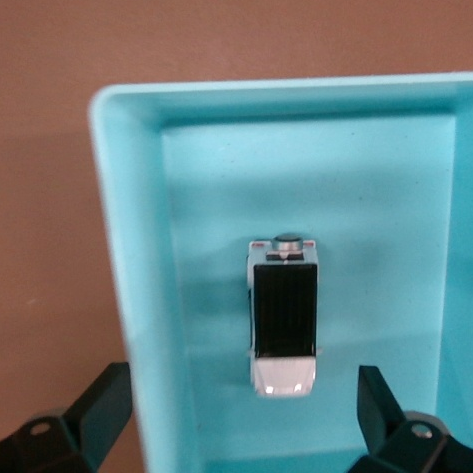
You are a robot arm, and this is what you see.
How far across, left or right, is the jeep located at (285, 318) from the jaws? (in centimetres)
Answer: 2.0 centimetres to the right
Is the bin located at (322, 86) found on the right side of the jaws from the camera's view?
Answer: Yes
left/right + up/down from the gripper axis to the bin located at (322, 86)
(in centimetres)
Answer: 3.5 centimetres to the right; 12.8 centimetres up
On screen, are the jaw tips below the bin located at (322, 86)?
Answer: Yes
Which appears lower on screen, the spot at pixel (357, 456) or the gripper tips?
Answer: The spot at pixel (357, 456)
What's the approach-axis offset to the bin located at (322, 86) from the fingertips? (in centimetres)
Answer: 3.7 centimetres
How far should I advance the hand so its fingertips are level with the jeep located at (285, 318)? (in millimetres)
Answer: 101 millimetres
